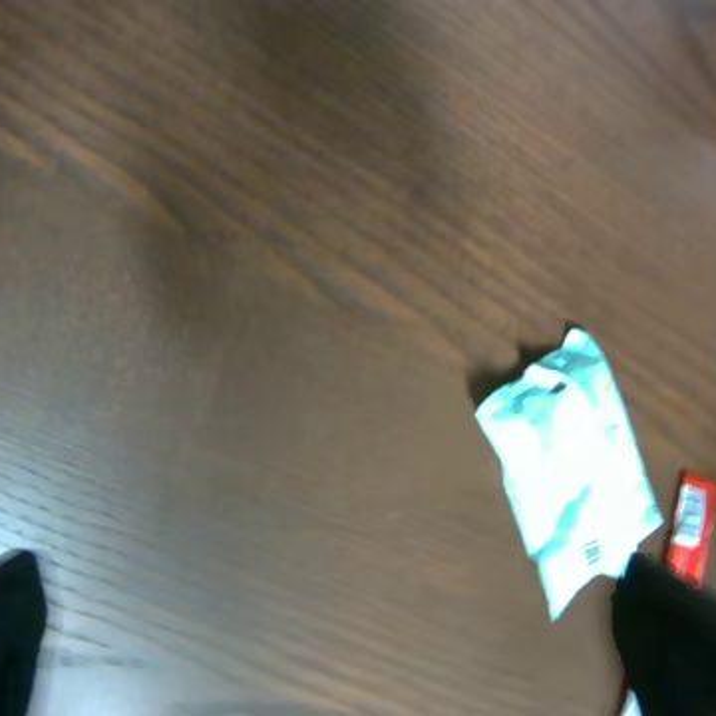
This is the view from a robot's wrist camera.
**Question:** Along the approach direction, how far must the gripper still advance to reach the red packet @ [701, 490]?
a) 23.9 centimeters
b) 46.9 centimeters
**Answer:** a) 23.9 centimeters

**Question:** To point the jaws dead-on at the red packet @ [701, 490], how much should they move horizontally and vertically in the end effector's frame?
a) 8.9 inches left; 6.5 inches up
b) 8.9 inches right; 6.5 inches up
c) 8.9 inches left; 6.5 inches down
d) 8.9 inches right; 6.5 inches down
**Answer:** d) 8.9 inches right; 6.5 inches down

